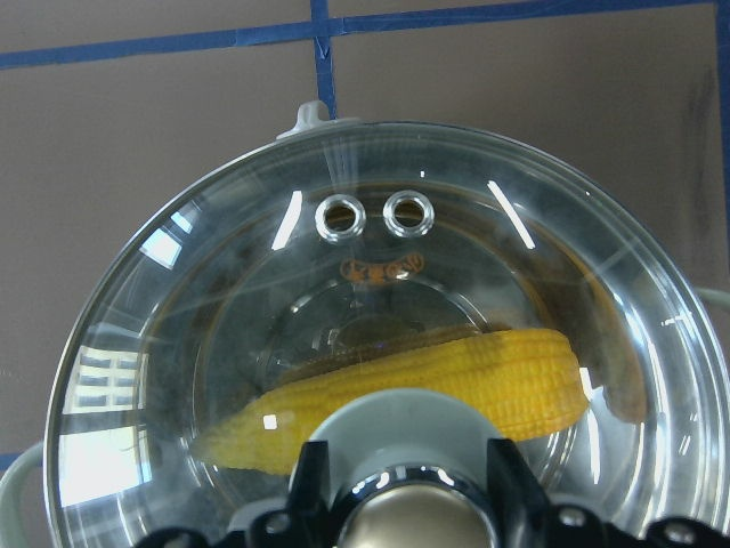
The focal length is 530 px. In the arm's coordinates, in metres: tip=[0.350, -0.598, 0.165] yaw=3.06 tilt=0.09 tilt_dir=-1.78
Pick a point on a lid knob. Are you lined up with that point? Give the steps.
Lid knob: pixel (404, 523)
Going straight down, the gripper lands at: (407, 468)
Gap right in the image ~ -0.004 m
Gap up in the image ~ 0.000 m
Image right, in the arm's axes = (cos(yaw), sin(yaw)) = (cos(3.06), sin(3.06)) = (-0.997, 0.082)
Image up, in the arm's axes = (-sin(yaw), cos(yaw)) = (-0.082, -0.997)
Move = gap right * image right + gap up * image up = -0.004 * (-0.997, 0.082) + 0.000 * (-0.082, -0.997) = (0.004, 0.000) m
Goal = tip + move = (0.350, -0.598) + (0.004, 0.000) = (0.354, -0.598) m
Distance to move = sqrt(0.004**2 + 0.000**2) = 0.004 m
Lined up (within 0.02 m)? 0.004 < 0.02, so yes
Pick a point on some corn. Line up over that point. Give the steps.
Corn: pixel (455, 376)
Going straight down, the gripper lands at: (407, 468)
Gap right in the image ~ 0.027 m
Gap up in the image ~ 0.014 m
Image right, in the arm's axes = (cos(yaw), sin(yaw)) = (cos(3.06), sin(3.06)) = (-0.997, 0.082)
Image up, in the arm's axes = (-sin(yaw), cos(yaw)) = (-0.082, -0.997)
Move = gap right * image right + gap up * image up = 0.027 * (-0.997, 0.082) + 0.014 * (-0.082, -0.997) = (-0.028, -0.012) m
Goal = tip + move = (0.350, -0.598) + (-0.028, -0.012) = (0.322, -0.610) m
Distance to move = sqrt((-0.028)**2 + (-0.012)**2) = 0.030 m
Already lined up (within 0.02 m)? 0.030 >= 0.02, so no
